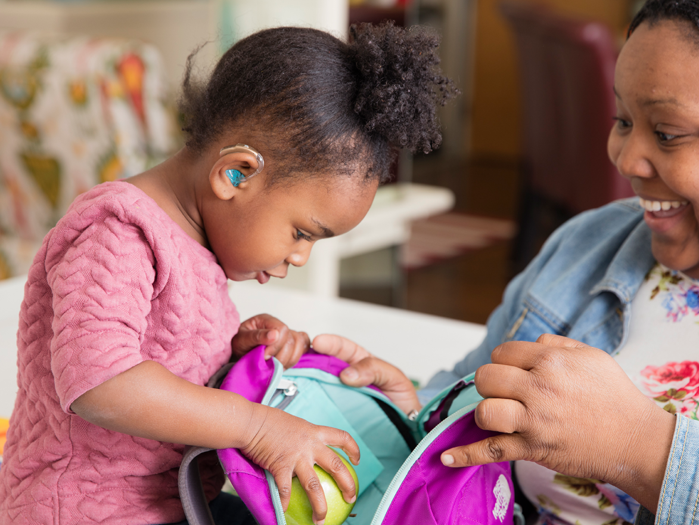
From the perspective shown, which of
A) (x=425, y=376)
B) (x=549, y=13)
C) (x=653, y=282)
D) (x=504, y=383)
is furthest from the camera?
(x=549, y=13)

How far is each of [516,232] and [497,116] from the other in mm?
3414

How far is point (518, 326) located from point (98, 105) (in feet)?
5.75

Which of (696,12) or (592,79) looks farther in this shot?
(592,79)

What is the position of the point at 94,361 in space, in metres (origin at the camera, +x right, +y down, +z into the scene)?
(-0.22, 0.09, 0.65)

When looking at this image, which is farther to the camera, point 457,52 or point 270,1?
point 457,52

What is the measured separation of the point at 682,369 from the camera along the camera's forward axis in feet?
2.73

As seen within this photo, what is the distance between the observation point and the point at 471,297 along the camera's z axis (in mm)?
3691

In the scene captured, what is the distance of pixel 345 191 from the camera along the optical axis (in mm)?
787

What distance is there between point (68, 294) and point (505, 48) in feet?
22.3

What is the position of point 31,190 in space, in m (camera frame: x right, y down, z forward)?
(-1.12, -0.25, 2.61)

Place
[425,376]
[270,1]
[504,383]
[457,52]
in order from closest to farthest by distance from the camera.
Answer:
[504,383], [425,376], [270,1], [457,52]

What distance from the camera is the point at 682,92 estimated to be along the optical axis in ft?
2.58

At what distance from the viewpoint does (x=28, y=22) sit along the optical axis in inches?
162

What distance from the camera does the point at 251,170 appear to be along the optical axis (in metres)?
0.77

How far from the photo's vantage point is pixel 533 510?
36.8 inches

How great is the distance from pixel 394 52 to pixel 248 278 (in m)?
0.31

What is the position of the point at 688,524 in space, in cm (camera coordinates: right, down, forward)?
(32, 25, 69)

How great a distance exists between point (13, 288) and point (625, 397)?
4.30 feet

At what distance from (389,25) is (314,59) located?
0.11 m

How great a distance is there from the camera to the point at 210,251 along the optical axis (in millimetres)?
818

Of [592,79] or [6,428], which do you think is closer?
[6,428]

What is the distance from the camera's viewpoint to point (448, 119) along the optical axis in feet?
23.3
